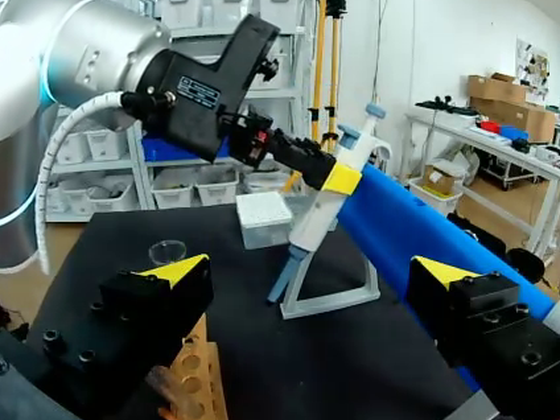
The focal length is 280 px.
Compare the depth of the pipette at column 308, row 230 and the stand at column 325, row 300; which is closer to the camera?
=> the pipette
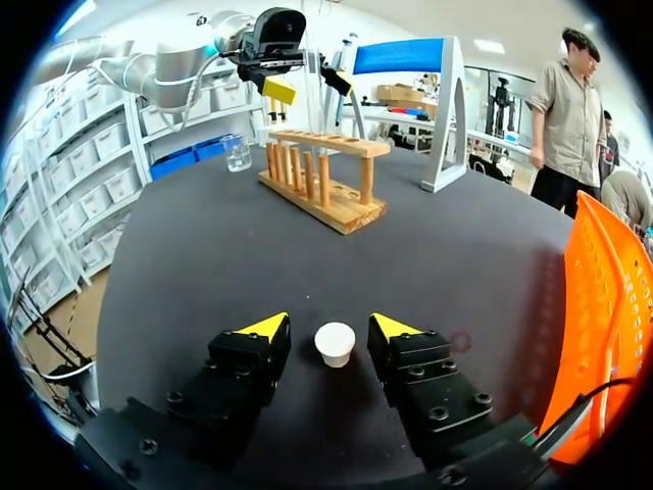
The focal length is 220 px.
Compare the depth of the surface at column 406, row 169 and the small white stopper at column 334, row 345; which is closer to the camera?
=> the small white stopper at column 334, row 345
